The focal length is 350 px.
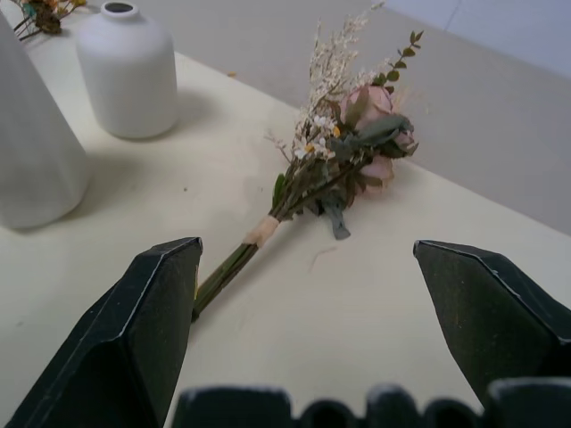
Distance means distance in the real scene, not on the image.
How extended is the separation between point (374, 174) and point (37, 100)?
0.23 m

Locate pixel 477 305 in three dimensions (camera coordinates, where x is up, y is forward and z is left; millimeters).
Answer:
(-20, 75, -42)

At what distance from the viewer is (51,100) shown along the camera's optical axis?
22.2 centimetres

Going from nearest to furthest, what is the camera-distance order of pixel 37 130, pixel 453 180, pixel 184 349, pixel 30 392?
pixel 30 392, pixel 184 349, pixel 37 130, pixel 453 180

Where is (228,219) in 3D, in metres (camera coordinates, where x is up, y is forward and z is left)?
(-0.004, 0.263, 0.039)

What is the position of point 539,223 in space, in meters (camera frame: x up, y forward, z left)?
(-0.009, 0.323, -0.240)

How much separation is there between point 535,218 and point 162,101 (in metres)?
0.35

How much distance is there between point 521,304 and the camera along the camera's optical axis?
0.208 ft

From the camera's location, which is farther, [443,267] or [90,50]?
[90,50]

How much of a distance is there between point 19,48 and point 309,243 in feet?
0.70

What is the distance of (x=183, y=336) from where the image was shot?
85mm

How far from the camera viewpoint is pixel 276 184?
0.876 feet

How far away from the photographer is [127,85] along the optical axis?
26.8 centimetres

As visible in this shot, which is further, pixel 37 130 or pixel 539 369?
pixel 37 130

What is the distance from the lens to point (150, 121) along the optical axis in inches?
11.63

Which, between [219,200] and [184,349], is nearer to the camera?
[184,349]

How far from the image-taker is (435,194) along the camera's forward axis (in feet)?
1.05

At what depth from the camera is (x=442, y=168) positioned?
34.6cm

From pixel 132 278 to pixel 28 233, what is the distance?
215 mm

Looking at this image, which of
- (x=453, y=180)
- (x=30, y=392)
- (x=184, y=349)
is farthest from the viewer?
(x=453, y=180)

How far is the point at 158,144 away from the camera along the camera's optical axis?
11.79 inches

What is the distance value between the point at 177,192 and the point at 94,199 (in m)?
0.06

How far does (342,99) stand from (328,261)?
0.12 meters
